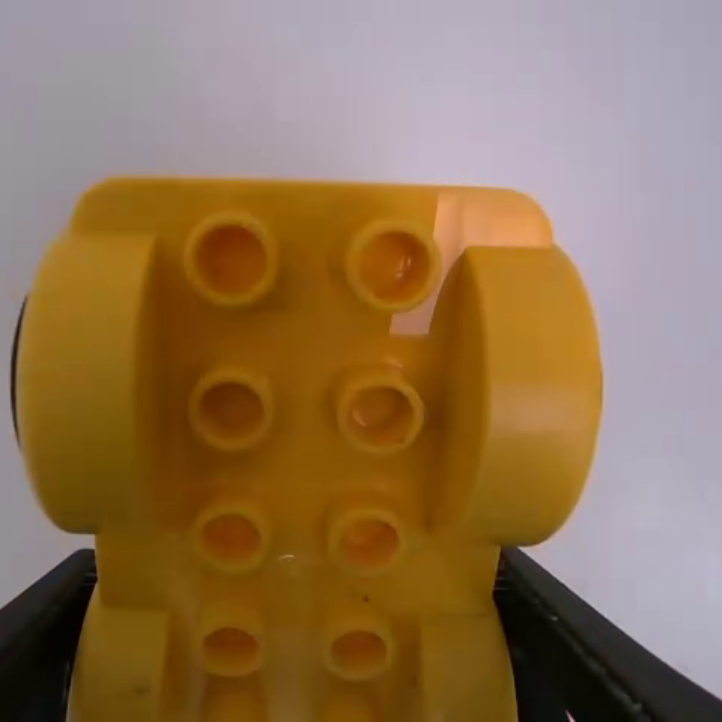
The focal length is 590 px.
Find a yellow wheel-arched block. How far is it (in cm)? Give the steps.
Location: (291, 363)
Edge pixels: (21, 449), (594, 449)
Size in pixels = 594 - 21 = 573 px
Real size ≈ 6.0 cm
Distance = focal length · real size / size in pixels = 590 · 6.0 / 573 = 6.2 cm
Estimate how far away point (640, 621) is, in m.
0.172
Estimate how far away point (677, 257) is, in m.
0.147
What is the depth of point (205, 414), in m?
0.067
